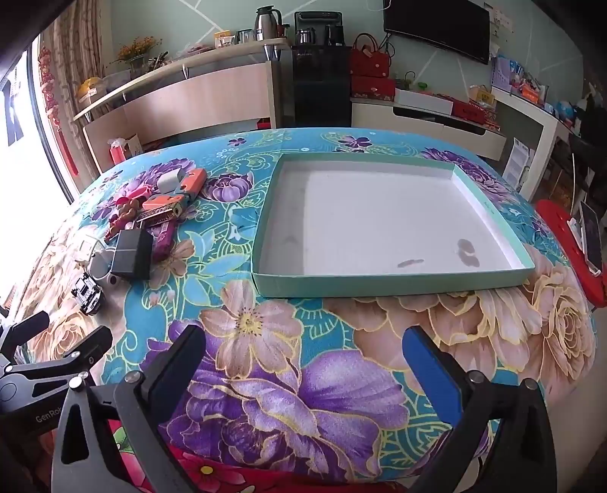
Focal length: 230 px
**What distance separates point column 255, row 82 from point column 351, row 449?
Options: 273.1cm | 165.5cm**
165.5cm

**Could you figure out which of point column 255, row 82 and point column 280, row 436 is farther away?
Options: point column 255, row 82 | point column 280, row 436**
point column 255, row 82

**Please report the distance between the lens and point column 488, row 156.
Options: 69.6cm | 126.7cm | 230.7cm | 38.2cm**
126.7cm

**What's the depth of point column 191, row 113 in this frame?
Options: 242.4cm | 33.3cm | 64.5cm | 125.0cm**
125.0cm

